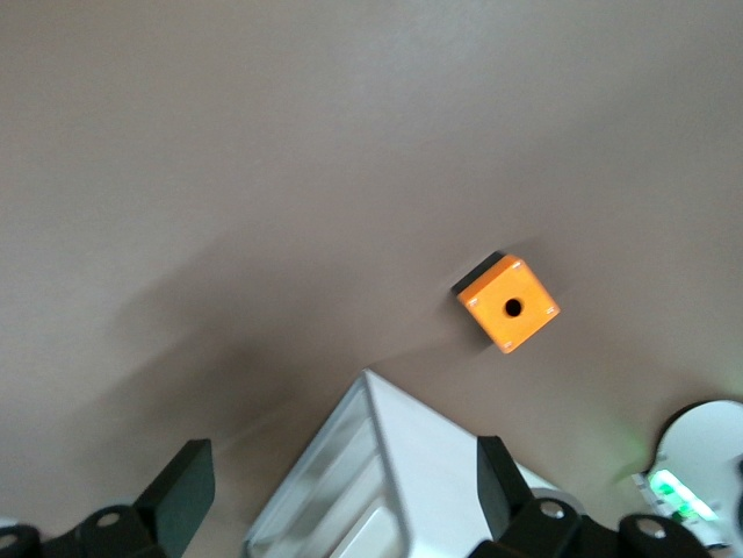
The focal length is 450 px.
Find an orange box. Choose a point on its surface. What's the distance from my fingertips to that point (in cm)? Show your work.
Where the fingertips would meet: at (344, 444), depth ~ 16.4 cm
Orange box: at (502, 291), depth ~ 47.0 cm
Forward = object depth - fingertip depth = 47.0 - 16.4 = 30.6 cm
Right of the fingertips ~ 14.5 cm
Down from the fingertips ~ -4.9 cm
Total distance = sqrt(forward**2 + right**2 + down**2) = sqrt(30.6**2 + 14.5**2 + (-4.9)**2) = 34.2 cm
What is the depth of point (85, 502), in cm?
54.8
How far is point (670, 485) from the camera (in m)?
0.575
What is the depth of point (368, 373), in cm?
52.7
